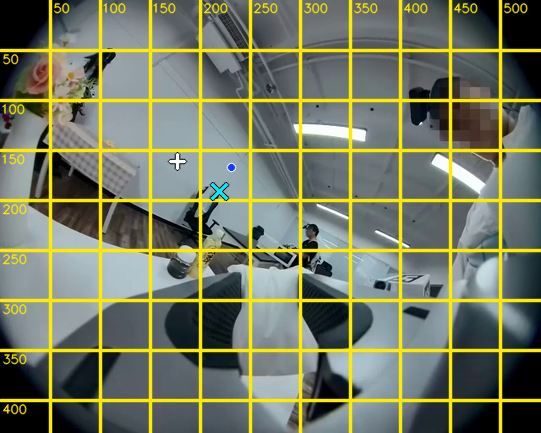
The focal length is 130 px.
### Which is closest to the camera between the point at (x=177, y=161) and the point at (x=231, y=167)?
point at (x=177, y=161)

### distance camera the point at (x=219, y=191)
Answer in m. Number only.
2.72

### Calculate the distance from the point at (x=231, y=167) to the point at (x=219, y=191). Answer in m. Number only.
0.59

